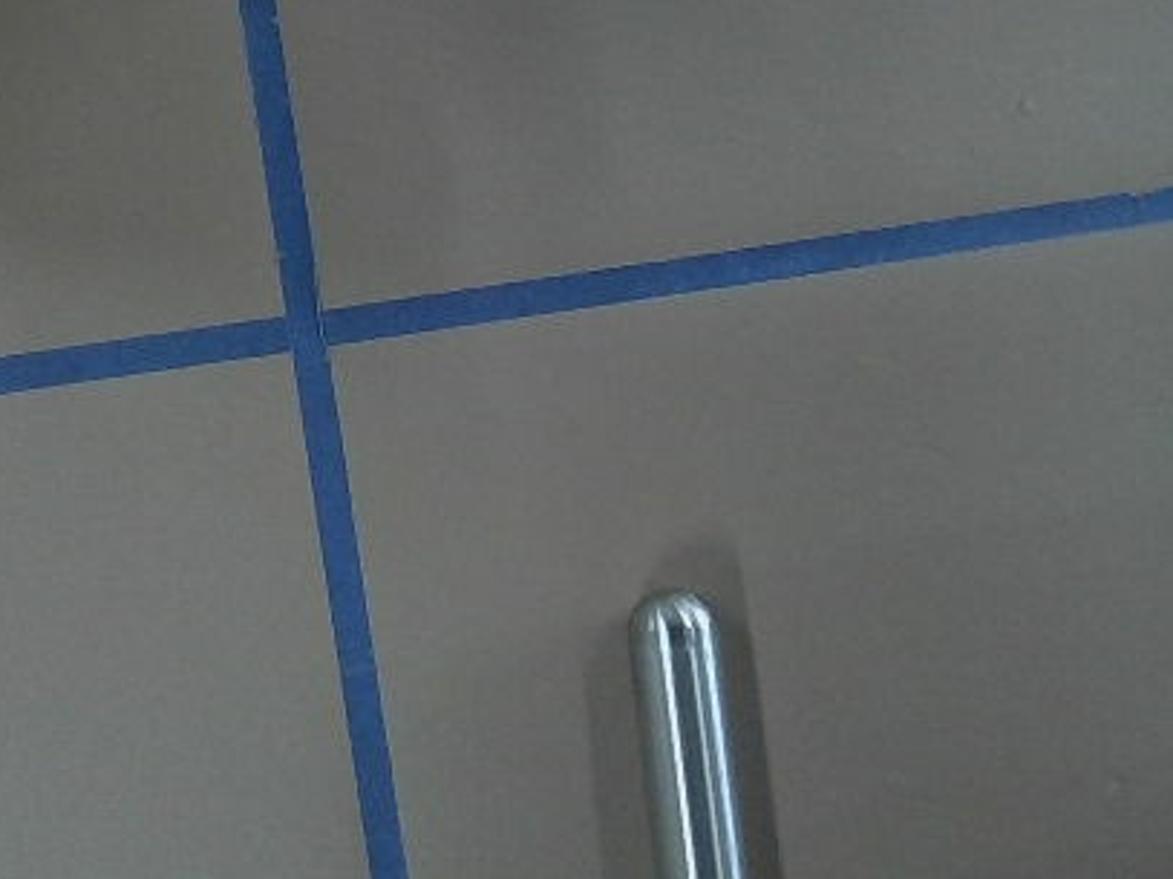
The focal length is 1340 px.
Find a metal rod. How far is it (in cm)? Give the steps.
Location: (672, 626)
Edge pixels: (655, 826), (738, 816)
Apparent size = √((738 − 655)² + (826 − 816)²) = 84 px
Physical size ≈ 2.2 cm
Depth = focal length × physical size / apparent size = 1340 × 2.2 / 84 = 35.1 cm
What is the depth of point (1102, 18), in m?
0.37
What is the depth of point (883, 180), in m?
0.37
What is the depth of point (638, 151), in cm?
36.6
